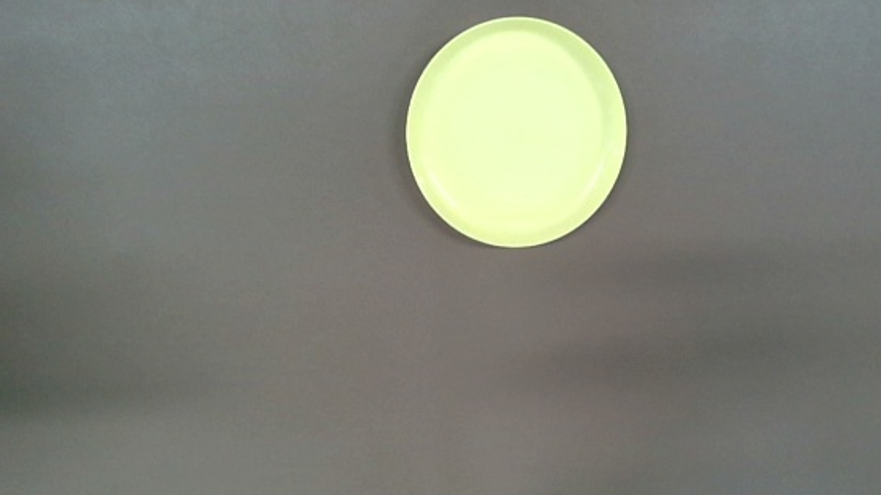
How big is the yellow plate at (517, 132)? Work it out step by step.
True size ~ 18.7 cm
Edges: (516, 16), (516, 246)
Size in the image = 246 - 16 = 230 px
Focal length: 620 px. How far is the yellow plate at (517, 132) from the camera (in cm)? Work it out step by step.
Distance from the camera = focal length * true size / size in the image = 620 * 18.7 / 230 = 50.4 cm
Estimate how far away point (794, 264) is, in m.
0.573
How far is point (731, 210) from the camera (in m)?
0.555
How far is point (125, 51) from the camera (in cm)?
48.3
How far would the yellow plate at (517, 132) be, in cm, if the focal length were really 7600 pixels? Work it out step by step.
Distance from the camera = focal length * true size / size in the image = 7600 * 18.7 / 230 = 617.9 cm
